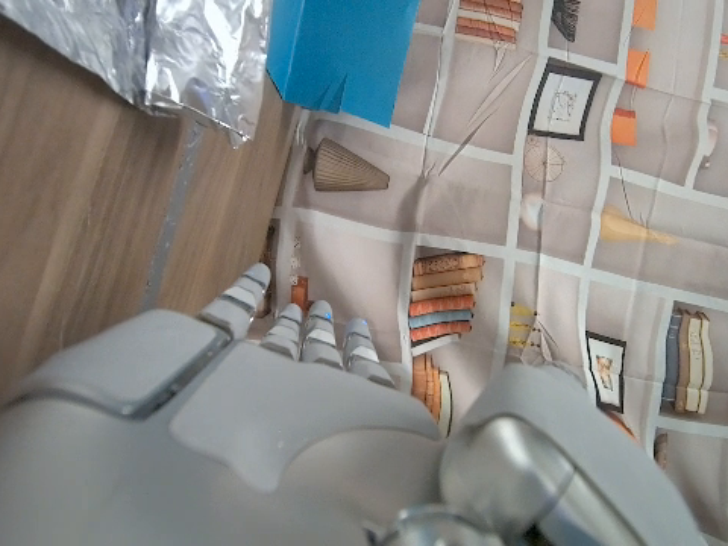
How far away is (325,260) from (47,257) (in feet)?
1.195

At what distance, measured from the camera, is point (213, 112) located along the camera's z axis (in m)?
0.179

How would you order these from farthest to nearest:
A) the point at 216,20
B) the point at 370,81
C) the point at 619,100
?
the point at 619,100, the point at 370,81, the point at 216,20

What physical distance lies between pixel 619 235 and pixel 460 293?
28.2cm

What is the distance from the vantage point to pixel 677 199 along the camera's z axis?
56.9 centimetres

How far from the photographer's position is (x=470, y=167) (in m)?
0.547

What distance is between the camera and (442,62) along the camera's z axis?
1.791 ft

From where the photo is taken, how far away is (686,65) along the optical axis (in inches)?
23.07

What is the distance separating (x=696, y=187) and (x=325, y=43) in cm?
63.7

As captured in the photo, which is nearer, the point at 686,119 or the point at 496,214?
the point at 496,214

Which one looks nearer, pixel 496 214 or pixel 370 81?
pixel 370 81

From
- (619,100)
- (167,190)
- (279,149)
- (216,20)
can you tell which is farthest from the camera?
(619,100)

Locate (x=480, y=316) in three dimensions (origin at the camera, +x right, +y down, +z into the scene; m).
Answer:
(0.178, 0.062, 0.518)

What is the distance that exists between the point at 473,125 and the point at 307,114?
0.267 m

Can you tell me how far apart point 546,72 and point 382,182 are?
31.7 cm

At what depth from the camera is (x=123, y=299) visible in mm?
210

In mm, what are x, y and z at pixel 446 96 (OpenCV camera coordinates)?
(131, -259, 545)

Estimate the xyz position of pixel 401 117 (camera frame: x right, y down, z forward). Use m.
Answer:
(0.058, -0.224, 0.534)

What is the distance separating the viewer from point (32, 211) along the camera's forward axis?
5.48 inches

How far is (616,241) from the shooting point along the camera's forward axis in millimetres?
552

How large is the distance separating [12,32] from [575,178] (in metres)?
0.635

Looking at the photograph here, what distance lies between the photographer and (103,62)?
0.484ft

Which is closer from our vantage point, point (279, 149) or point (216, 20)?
point (216, 20)
